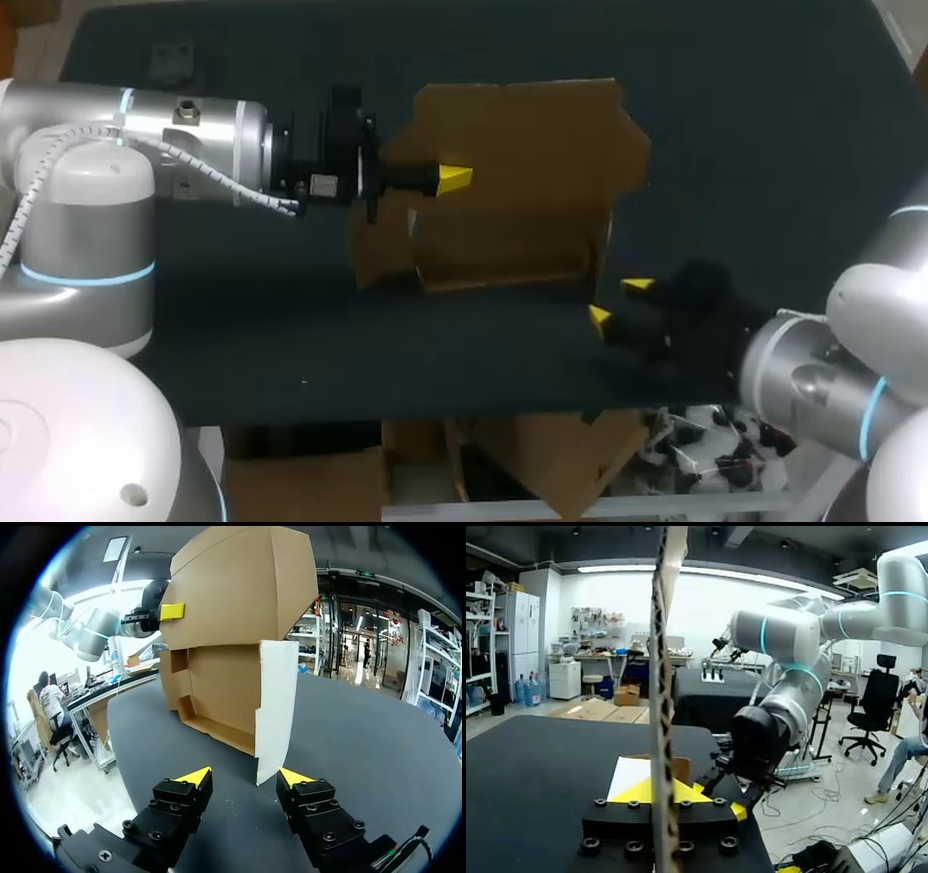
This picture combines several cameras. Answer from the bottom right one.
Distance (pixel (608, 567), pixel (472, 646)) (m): 3.14
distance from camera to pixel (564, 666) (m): 3.34
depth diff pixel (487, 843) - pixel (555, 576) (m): -3.75
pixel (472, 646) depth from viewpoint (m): 2.27
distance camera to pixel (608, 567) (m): 4.19
